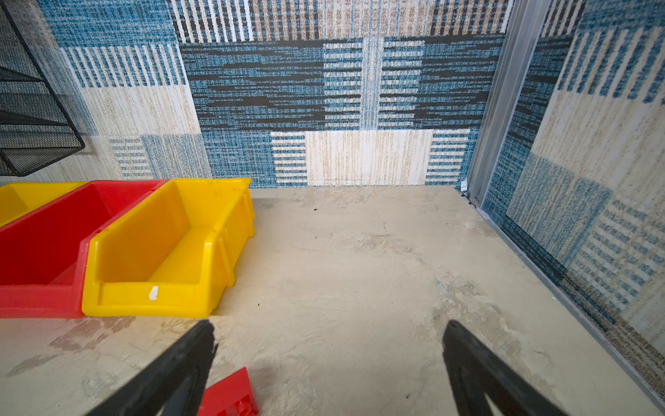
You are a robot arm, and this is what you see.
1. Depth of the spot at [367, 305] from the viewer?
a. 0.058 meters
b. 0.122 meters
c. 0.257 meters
c. 0.257 meters
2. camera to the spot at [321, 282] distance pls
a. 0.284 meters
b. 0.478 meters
a. 0.284 meters
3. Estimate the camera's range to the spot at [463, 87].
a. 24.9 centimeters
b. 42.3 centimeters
b. 42.3 centimeters
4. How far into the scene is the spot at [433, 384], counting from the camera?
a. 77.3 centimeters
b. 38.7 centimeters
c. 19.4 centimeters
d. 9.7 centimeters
c. 19.4 centimeters
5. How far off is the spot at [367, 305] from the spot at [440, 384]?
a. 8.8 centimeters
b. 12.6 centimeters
a. 8.8 centimeters
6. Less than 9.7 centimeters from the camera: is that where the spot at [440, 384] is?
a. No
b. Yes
a. No
